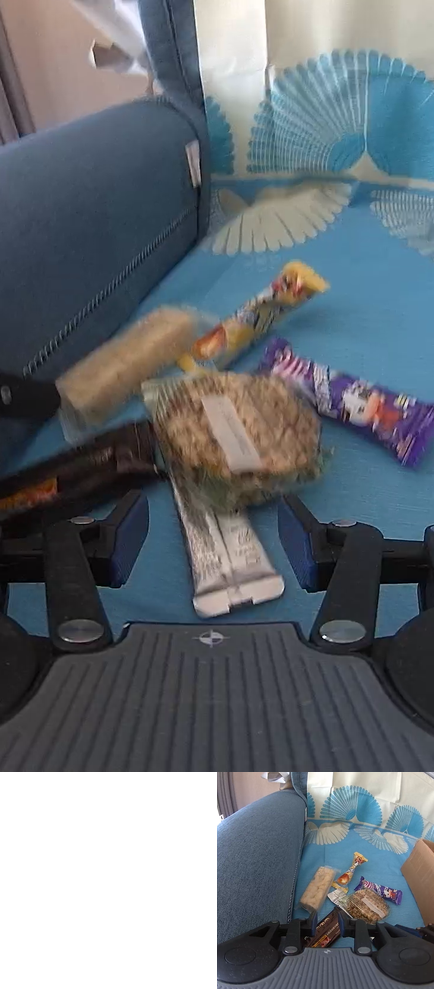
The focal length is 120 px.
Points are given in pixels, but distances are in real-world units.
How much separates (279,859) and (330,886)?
0.143 meters

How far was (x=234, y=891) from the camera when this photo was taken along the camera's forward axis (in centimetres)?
8.7

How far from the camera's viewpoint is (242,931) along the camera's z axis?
7.7 centimetres

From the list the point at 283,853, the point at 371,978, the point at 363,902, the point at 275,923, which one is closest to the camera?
the point at 371,978

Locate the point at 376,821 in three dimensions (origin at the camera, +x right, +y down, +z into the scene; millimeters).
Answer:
(216, -257, 462)

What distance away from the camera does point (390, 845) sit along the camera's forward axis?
17.44 inches

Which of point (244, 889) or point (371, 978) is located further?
point (244, 889)

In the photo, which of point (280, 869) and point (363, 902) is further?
point (363, 902)

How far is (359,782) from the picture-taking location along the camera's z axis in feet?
1.209

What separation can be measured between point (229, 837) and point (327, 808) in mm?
394

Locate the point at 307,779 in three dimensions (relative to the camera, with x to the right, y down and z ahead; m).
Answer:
(-0.072, -0.390, 0.360)

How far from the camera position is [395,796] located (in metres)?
0.396

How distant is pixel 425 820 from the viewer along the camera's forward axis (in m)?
0.450

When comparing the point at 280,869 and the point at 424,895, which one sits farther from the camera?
the point at 424,895

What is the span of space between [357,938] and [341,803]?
0.469 metres

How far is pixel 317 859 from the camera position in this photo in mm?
350

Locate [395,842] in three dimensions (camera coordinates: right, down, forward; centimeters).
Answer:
(30.8, -17.1, 46.9)

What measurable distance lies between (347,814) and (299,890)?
34.7 cm

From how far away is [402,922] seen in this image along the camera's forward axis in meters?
0.235

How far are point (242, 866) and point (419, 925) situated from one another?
0.362 m

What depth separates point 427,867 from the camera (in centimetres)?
23.5

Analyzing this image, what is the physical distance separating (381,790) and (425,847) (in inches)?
13.32

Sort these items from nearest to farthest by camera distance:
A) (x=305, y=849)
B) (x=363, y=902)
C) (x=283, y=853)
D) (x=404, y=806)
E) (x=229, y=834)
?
1. (x=229, y=834)
2. (x=283, y=853)
3. (x=363, y=902)
4. (x=305, y=849)
5. (x=404, y=806)
